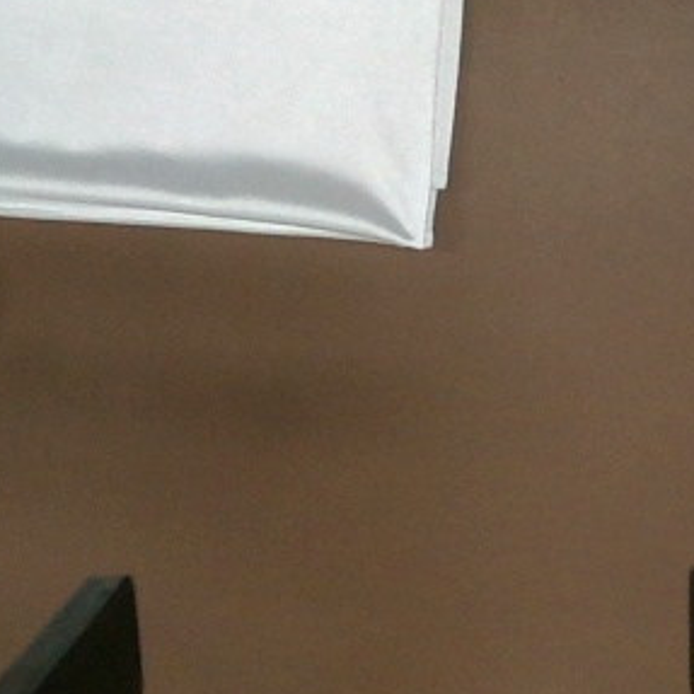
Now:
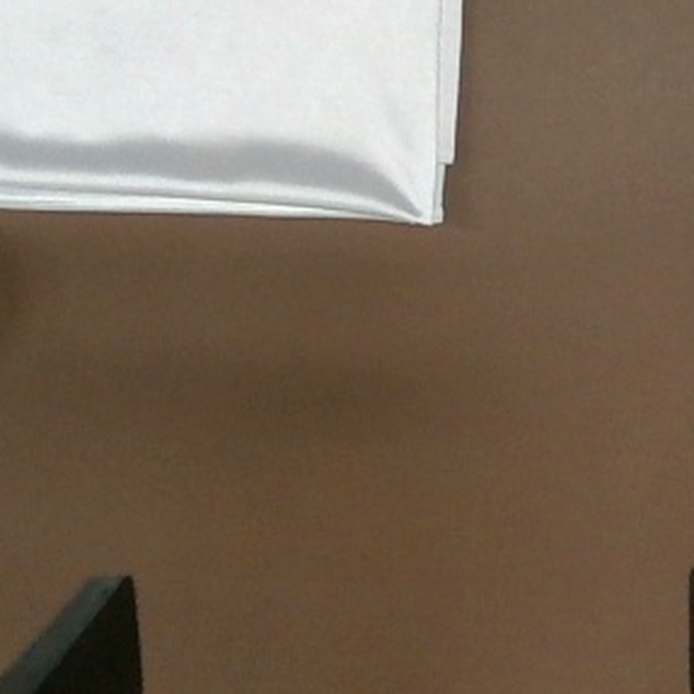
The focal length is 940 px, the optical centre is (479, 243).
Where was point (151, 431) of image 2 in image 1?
[125, 447]
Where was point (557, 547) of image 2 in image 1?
[532, 574]
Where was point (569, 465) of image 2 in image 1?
[547, 492]
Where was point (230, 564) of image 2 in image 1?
[201, 585]
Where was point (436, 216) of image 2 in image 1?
[426, 240]
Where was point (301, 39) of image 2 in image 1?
[298, 58]
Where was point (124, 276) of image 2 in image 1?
[105, 288]
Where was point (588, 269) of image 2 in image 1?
[574, 298]
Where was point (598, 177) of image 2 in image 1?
[587, 208]
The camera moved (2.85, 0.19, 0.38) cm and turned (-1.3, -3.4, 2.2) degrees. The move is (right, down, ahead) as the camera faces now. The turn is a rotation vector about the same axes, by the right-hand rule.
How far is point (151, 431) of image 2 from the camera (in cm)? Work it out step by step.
Match in image 1: (125, 447)
Lens distortion: small
Without the rotation = (125, 447) rotated by (1.3, 3.4, -2.2) degrees = (196, 433)
Shift in x = 196 - 151 = 45 px
Pixels from centre = 196 - 479 = -283 px
Depth = (focal length · move right - pixels from centre · move ahead) / shift = (940 · 2.85 - (-283) · 0.38) / 45 = (2679 - (-107.54)) / 45 = 2786.54 / 45 = 61.9 cm
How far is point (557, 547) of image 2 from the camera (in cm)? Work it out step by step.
Match in image 1: (532, 574)
Lens distortion: small
Without the rotation = (532, 574) rotated by (1.3, 3.4, -2.2) degrees = (600, 549)
Shift in x = 600 - 557 = 43 px
Pixels from centre = 600 - 479 = 121 px
Depth = (focal length · move right - pixels from centre · move ahead) / shift = (940 · 2.85 - 121 · 0.38) / 43 = (2679 - 45.98) / 43 = 2633.02 / 43 = 61.2 cm
